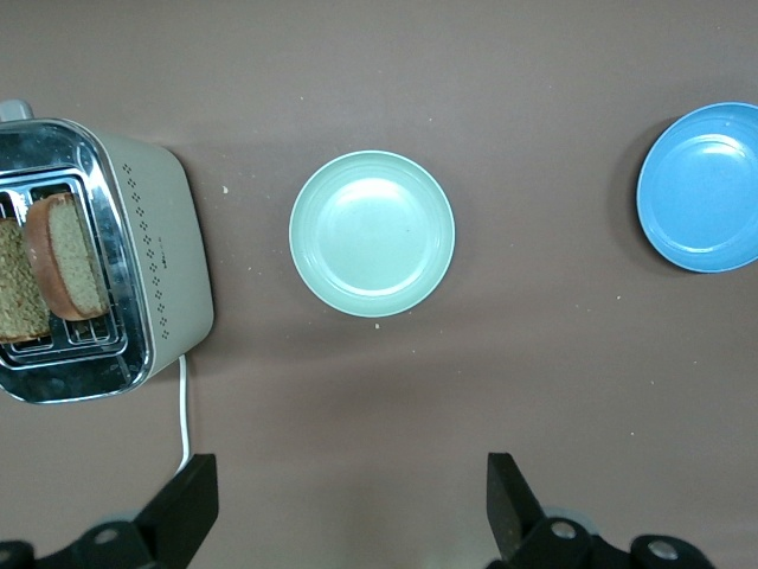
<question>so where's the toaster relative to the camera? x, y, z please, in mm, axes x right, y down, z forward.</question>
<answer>[-231, -95, 412]</answer>
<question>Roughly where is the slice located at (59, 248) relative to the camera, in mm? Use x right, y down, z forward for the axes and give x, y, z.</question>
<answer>[-255, -32, 359]</answer>
